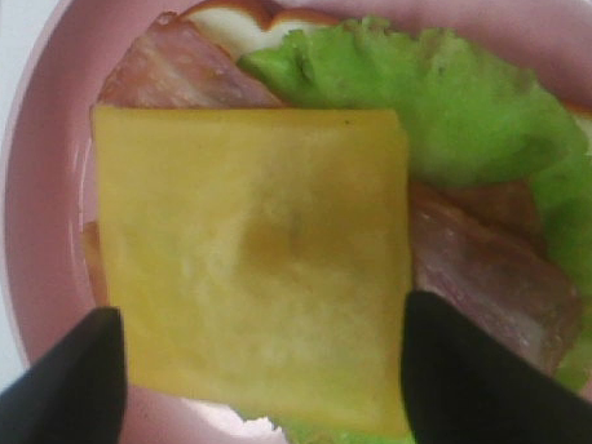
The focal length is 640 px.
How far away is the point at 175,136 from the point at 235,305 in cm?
4.6

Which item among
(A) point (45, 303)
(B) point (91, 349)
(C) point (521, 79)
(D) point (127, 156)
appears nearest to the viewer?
(B) point (91, 349)

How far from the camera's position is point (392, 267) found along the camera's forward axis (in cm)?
14.9

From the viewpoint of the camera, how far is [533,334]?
147 mm

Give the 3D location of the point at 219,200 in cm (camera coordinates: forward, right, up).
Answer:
(15.9, -1.9, 0.5)

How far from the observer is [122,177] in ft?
0.551

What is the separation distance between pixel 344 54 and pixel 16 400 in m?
0.105

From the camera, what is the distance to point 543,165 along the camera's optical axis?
143mm

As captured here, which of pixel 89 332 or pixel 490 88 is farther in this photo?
pixel 490 88

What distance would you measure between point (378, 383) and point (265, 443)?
0.200 ft

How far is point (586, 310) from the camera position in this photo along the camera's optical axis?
0.477 feet

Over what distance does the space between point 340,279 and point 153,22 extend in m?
0.082

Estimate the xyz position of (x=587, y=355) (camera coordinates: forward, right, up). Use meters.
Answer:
(0.151, 0.064, -0.029)

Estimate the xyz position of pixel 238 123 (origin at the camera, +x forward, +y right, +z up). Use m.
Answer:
(0.154, -0.014, 0.024)

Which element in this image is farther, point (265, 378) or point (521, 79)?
point (265, 378)

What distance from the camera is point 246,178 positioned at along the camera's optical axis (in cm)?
15.5

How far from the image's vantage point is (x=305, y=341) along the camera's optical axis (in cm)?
16.5

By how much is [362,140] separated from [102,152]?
7.1cm

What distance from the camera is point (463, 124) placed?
14.8cm

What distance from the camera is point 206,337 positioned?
17.2cm

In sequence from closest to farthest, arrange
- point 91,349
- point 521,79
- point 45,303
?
1. point 91,349
2. point 521,79
3. point 45,303

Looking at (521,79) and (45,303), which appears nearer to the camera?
(521,79)
